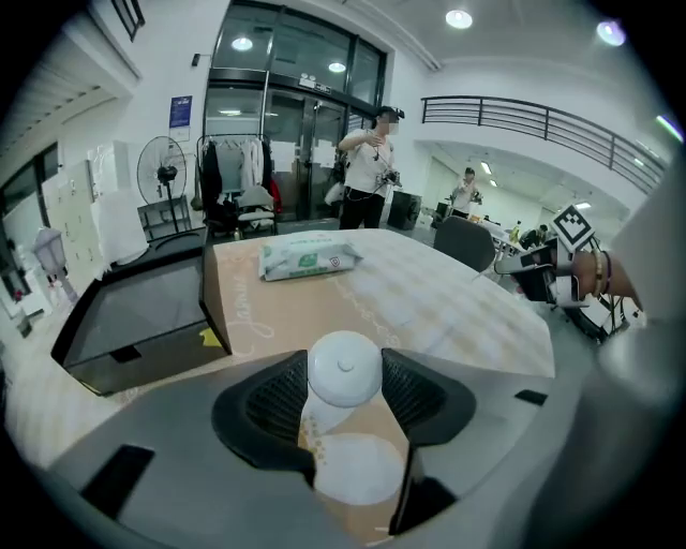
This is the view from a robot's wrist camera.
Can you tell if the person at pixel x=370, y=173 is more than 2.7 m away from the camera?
No
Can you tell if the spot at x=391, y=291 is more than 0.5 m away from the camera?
No
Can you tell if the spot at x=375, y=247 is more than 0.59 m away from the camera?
No
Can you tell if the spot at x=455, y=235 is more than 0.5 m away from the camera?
Yes
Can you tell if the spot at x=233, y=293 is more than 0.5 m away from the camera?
No
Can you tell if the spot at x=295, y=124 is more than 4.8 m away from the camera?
No
